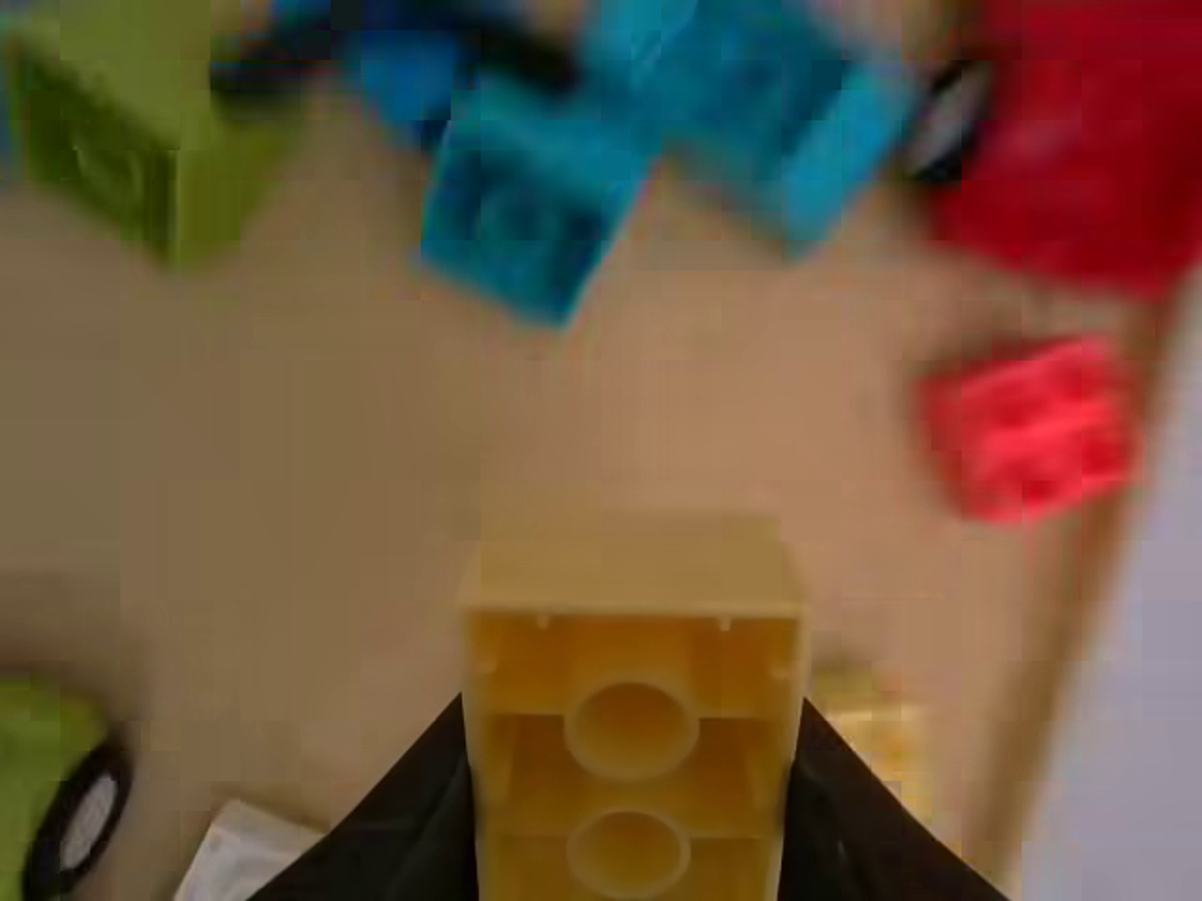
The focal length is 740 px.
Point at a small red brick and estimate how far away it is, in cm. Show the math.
Pixel: (1030, 428)
Endpoints: (1009, 355), (1060, 511)
Apparent size = √((1060 − 1009)² + (511 − 355)²) = 164 px
True size ≈ 3.4 cm
Distance = focal length × true size ÷ apparent size = 740 × 3.4 ÷ 164 = 15.3 cm
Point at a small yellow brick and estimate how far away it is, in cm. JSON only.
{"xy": [881, 733], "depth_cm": 15.3}
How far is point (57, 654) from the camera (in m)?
0.15
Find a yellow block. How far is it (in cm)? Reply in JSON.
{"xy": [635, 751], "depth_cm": 7.1}
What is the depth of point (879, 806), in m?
0.06
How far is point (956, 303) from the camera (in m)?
0.16
